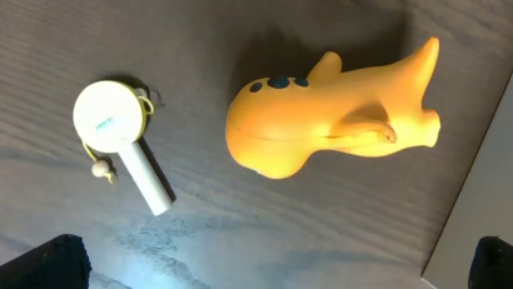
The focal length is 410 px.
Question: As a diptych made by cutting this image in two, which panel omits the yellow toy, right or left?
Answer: left

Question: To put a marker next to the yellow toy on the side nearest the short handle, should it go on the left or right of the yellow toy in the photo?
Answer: left

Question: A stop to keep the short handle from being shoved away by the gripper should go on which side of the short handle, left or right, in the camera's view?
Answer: left

